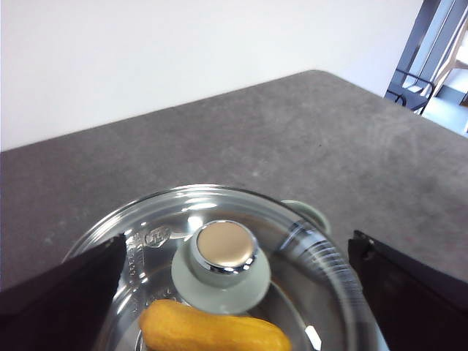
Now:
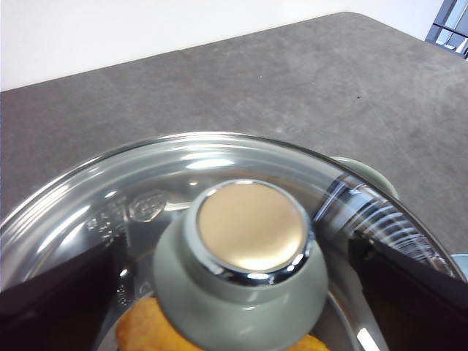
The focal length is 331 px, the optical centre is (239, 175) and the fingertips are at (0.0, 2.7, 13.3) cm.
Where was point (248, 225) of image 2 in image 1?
[224, 244]
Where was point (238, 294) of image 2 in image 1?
[219, 280]
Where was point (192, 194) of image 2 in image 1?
[188, 228]
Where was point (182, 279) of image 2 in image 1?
[190, 276]
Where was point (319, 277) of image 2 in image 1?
[264, 273]
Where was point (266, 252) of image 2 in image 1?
[233, 258]
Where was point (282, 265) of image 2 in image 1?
[241, 264]
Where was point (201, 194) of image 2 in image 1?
[198, 228]
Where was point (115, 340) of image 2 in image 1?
[139, 327]
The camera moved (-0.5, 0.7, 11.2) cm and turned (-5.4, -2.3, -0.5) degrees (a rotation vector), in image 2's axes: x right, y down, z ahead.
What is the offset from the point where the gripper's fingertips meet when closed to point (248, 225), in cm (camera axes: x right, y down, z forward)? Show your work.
In image 1: (224, 244)
Lens distortion: small, but there's too little parallax to triangulate reliably
Depth: about 12.4 cm
Right of the camera = (x - centre x) * depth / focal length = (248 - 239) * 12.4 / 331 = 0.3 cm
Down from the camera = (y - centre y) * depth / focal length = (225 - 175) * 12.4 / 331 = 1.9 cm
From the fingertips = (right, down, depth) - fingertips = (0.3, 1.9, 12.4) - (0.0, 2.7, 13.3) = (0.3, -0.8, -0.9) cm
Between the fingers? maybe
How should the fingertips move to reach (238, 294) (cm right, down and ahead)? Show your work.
In image 1: (219, 280)
Lens distortion: small
Corrected for the turn = (219, 280) rotated by (5.4, 2.3, 0.5) degrees = (232, 246)
Shift in y = 246 - 294 = -48 px
Pixels from centre = 246 - 175 = 71 px
Depth = (focal length * move down - pixels from centre * move ahead) / shift = (331 * 0.7 - 71 * 11.2) / (-48) = (231.7 - 795.2) / (-48) = -563.5 / (-48) = 11.7 cm
Right of the camera = (x - centre x) * depth / focal length = (238 - 239) * 11.7 / 331 = 0.0 cm
Down from the camera = (y - centre y) * depth / focal length = (294 - 175) * 11.7 / 331 = 4.2 cm
From the fingertips = (right, down, depth) - fingertips = (0.0, 4.2, 11.7) - (0.0, 2.7, 13.3) = (0.0, 1.5, -1.6) cm
Between the fingers? yes
